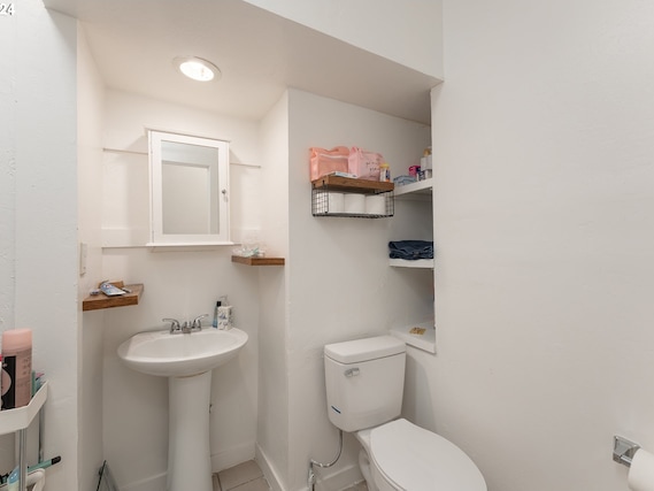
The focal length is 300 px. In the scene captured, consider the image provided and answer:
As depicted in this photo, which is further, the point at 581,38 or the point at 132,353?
the point at 132,353

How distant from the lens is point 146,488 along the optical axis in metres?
1.60

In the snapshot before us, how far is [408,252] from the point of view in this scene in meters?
1.66

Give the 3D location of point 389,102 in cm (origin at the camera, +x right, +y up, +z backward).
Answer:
(35, 79, -168)

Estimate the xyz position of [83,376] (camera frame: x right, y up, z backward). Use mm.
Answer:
(-909, -490, -1151)

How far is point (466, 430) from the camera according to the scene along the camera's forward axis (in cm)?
135

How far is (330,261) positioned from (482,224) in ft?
2.41

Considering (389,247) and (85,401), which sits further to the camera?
(389,247)

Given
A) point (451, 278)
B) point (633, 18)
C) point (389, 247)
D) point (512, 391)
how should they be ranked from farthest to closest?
point (389, 247) → point (451, 278) → point (512, 391) → point (633, 18)

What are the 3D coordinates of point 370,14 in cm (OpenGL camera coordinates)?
(18, 96, -127)

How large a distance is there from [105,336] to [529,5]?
90.5 inches

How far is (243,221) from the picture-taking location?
6.07 ft

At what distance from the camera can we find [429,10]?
4.68 feet

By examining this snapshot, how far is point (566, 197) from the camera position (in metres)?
1.02

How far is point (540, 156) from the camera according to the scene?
109 cm

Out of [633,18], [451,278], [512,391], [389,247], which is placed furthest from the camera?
[389,247]

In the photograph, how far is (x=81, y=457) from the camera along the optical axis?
1.11 meters

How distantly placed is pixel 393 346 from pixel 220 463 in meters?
1.23

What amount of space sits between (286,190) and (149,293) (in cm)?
90

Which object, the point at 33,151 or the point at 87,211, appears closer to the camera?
the point at 33,151

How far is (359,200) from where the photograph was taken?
1.51m

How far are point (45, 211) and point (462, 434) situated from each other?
1.85m

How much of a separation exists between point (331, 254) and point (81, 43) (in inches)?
51.2
